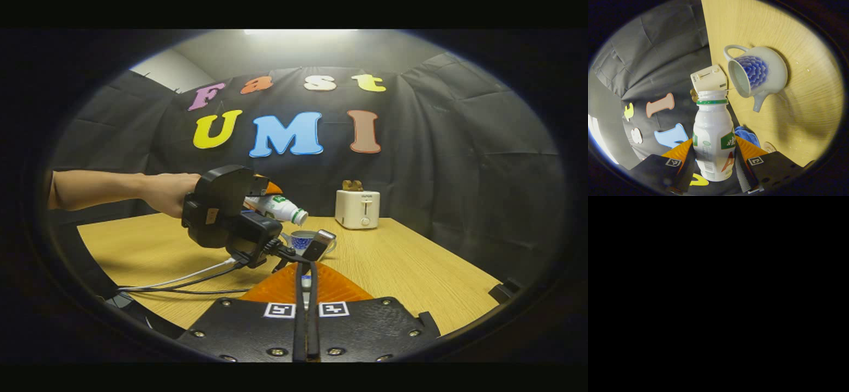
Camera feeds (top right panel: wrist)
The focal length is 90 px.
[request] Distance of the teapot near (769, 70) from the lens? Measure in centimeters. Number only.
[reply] 8.7
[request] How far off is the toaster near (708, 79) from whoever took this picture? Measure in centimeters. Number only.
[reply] 40.1
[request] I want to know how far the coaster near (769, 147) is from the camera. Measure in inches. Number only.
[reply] 8.8
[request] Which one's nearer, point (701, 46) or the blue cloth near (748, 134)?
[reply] blue cloth near (748, 134)
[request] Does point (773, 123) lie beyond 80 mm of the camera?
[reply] Yes
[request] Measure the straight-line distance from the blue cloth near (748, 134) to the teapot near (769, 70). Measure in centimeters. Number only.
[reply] 38.0
